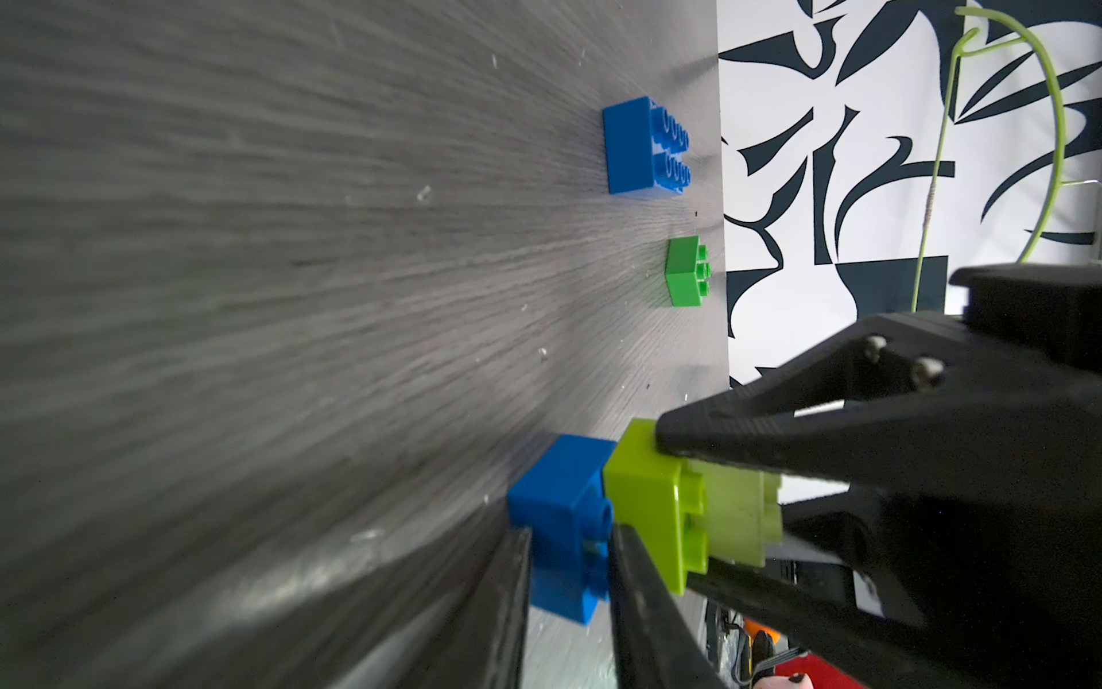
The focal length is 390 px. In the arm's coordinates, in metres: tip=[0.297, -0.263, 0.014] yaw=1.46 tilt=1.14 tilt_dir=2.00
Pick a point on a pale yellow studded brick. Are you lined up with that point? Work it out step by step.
Pale yellow studded brick: pixel (740, 506)
Where the gripper would land, going straight down: (548, 546)
Error right in the picture ~ 0.020 m
Error up in the picture ~ 0.010 m
Picture right, in the arm's axes = (cos(yaw), sin(yaw)) = (cos(1.46), sin(1.46)) = (0.111, 0.994)
Picture up, in the arm's axes = (-sin(yaw), cos(yaw)) = (-0.994, 0.111)
Move = error right * picture right + error up * picture up = 0.020 * (0.111, 0.994) + 0.010 * (-0.994, 0.111) = (-0.008, 0.021) m
New position = tip + move = (0.297, -0.263) + (-0.008, 0.021) = (0.289, -0.242) m
Length of the move = sqrt((-0.008)**2 + 0.021**2) = 0.022 m
Lined up (within 0.02 m)? 0.022 >= 0.02, so no
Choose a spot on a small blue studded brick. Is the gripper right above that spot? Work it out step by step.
Small blue studded brick: pixel (557, 496)
Where the gripper would land, going straight down: (548, 546)
Error right in the picture ~ -0.013 m (measured parallel to the ground, though from here the point appears right of the landing spot)
Error up in the picture ~ 0.018 m
Picture right, in the arm's axes = (cos(yaw), sin(yaw)) = (cos(1.46), sin(1.46)) = (0.111, 0.994)
Picture up, in the arm's axes = (-sin(yaw), cos(yaw)) = (-0.994, 0.111)
Move = error right * picture right + error up * picture up = -0.013 * (0.111, 0.994) + 0.018 * (-0.994, 0.111) = (-0.019, -0.011) m
New position = tip + move = (0.297, -0.263) + (-0.019, -0.011) = (0.278, -0.274) m
Length of the move = sqrt((-0.019)**2 + (-0.011)**2) = 0.022 m
Lined up (within 0.02 m)? 0.022 >= 0.02, so no
